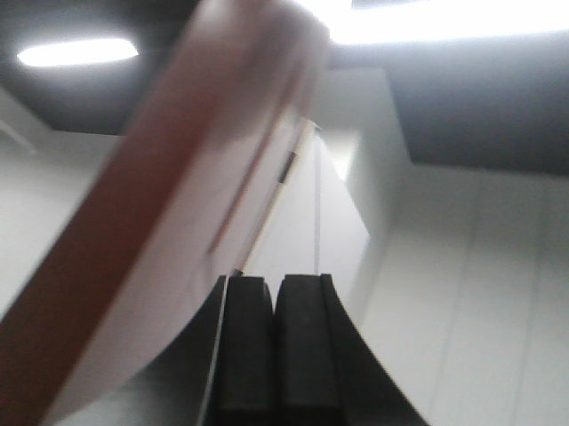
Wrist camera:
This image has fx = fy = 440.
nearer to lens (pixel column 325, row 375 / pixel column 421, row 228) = pixel column 325, row 375
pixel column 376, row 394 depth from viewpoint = 7.2 cm
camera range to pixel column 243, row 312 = 9.8 cm
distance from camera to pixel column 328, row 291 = 10.4 cm
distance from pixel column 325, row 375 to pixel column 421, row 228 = 301.8 cm
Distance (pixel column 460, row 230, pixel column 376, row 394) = 298.9 cm
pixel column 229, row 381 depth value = 7.8 cm
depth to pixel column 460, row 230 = 281.7 cm
